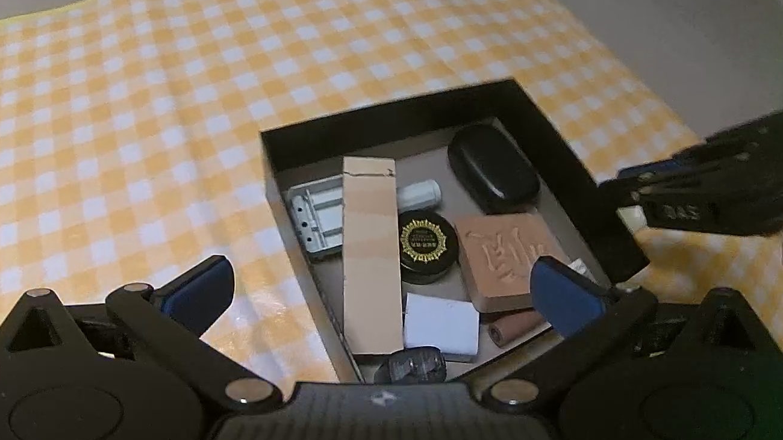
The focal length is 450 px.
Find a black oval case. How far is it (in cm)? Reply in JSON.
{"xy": [491, 176], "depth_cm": 31.9}
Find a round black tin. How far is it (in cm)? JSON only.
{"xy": [426, 241], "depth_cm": 28.9}
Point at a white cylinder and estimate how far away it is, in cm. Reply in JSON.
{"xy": [420, 193], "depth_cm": 31.1}
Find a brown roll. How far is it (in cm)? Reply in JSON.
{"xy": [512, 327], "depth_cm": 26.2}
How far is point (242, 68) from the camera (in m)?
0.396
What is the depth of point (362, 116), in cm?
29.5
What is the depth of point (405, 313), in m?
0.252
